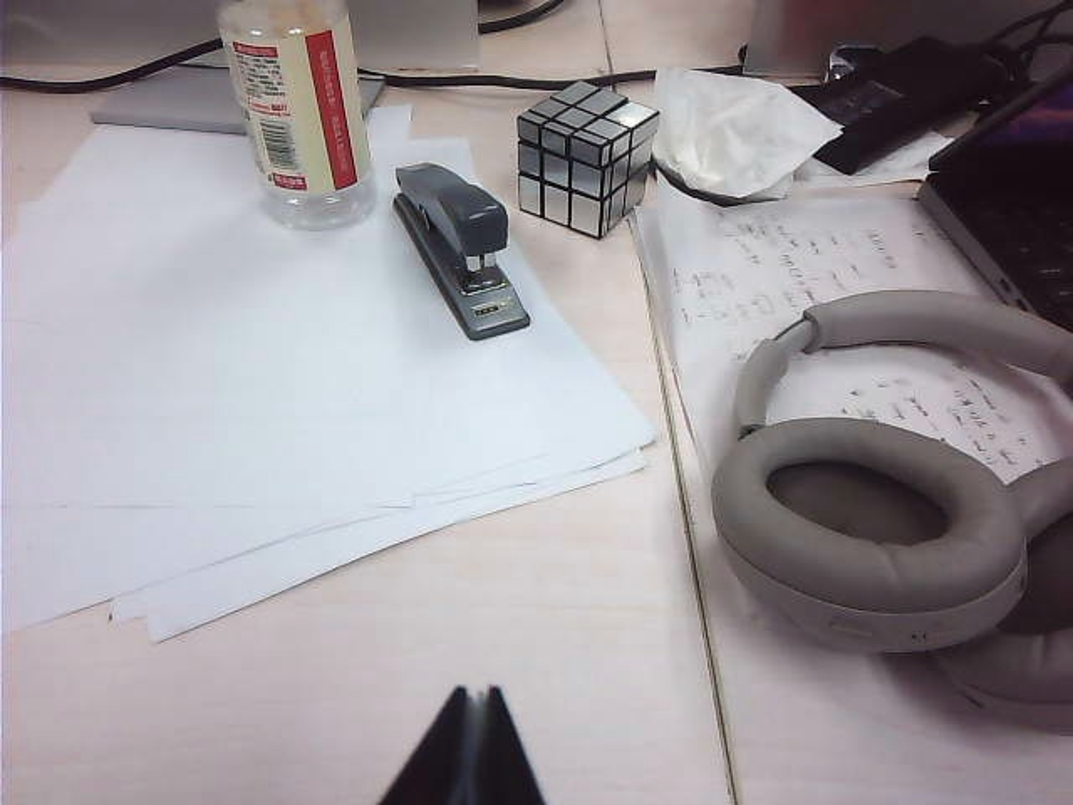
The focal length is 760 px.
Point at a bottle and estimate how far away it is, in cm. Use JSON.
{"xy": [289, 49], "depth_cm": 36.7}
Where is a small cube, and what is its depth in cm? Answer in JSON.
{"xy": [587, 135], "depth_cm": 40.8}
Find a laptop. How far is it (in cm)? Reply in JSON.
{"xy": [996, 193], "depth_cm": 44.4}
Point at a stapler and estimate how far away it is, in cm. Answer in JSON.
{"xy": [456, 225], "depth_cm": 35.8}
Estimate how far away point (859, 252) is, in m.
0.436
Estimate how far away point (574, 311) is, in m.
0.396
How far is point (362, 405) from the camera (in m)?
0.345
